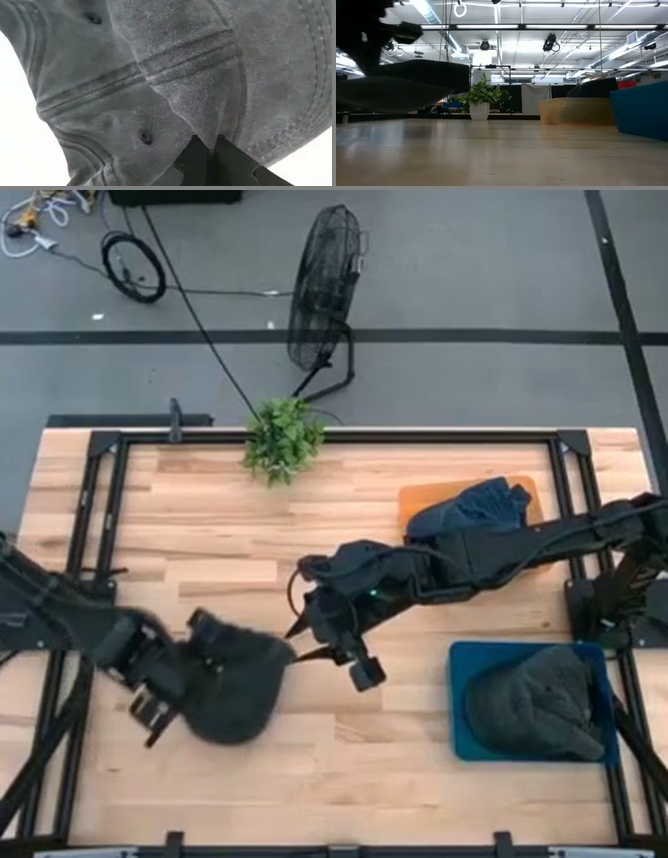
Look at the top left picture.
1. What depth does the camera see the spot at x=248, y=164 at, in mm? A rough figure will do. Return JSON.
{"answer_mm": 72}
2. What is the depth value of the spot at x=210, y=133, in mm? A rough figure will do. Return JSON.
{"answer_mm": 98}
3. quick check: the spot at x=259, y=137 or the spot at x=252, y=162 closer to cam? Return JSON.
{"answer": "spot at x=252, y=162"}
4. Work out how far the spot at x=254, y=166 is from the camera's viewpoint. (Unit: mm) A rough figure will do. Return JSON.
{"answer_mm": 71}
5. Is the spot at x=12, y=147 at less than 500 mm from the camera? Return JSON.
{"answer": true}
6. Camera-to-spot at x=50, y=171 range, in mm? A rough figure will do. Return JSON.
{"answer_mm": 234}
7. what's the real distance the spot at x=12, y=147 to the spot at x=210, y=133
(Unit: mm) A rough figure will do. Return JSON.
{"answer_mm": 222}
